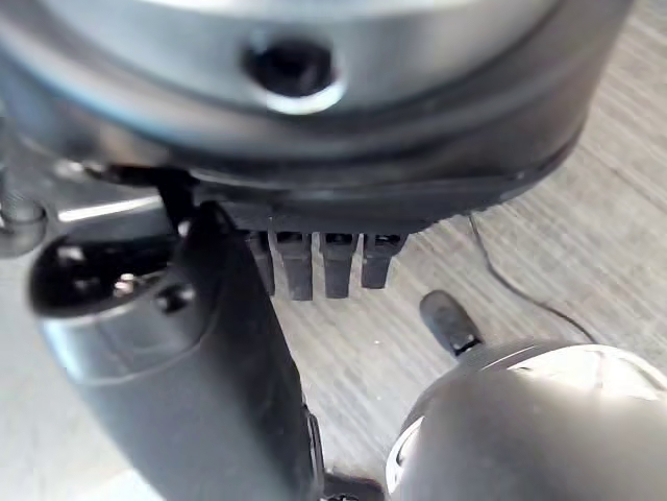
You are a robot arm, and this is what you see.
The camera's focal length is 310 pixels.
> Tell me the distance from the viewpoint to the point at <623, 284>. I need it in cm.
53.2 cm.
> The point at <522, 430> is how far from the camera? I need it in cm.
9.1 cm.
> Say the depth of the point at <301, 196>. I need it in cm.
6.3 cm.
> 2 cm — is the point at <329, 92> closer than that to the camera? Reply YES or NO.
NO.
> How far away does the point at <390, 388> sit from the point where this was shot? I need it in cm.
65.5 cm.
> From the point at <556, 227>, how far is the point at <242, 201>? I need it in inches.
25.6 in.
